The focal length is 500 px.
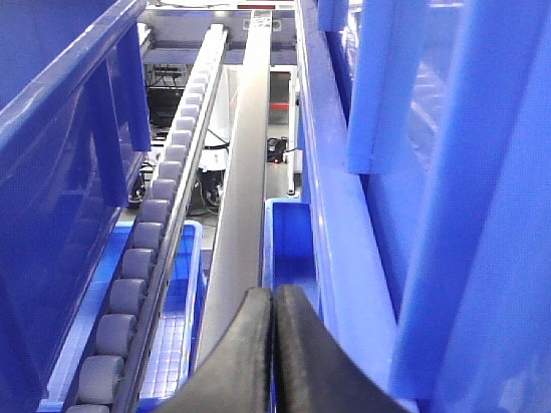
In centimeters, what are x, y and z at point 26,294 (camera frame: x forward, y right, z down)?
(26.5, -13.2, 4.7)

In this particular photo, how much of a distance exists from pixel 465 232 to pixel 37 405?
0.296 m

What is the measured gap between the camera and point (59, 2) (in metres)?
0.462

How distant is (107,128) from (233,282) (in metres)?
0.152

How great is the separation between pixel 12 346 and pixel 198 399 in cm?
22.4

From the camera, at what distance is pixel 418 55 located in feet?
0.631

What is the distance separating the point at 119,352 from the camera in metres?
0.333

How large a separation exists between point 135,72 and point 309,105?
0.206 meters

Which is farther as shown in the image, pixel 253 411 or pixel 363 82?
pixel 363 82

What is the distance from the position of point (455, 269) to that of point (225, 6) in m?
1.022

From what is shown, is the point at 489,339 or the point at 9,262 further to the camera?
the point at 9,262

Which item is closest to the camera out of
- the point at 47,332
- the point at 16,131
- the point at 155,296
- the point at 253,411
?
the point at 253,411

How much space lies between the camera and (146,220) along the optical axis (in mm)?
450

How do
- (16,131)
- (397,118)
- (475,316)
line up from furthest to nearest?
(16,131)
(397,118)
(475,316)

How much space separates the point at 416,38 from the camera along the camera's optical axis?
0.593 ft

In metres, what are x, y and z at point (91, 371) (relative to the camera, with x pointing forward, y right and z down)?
(0.318, -0.117, 0.105)

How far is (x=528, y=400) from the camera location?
82 mm

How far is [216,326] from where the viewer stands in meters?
0.333

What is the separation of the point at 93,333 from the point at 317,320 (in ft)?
0.987

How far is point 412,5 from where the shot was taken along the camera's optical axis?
17.0 cm

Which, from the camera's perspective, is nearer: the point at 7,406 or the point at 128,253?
the point at 7,406

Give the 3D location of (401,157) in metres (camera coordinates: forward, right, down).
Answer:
(0.193, 0.049, -0.019)

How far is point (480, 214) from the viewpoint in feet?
0.274
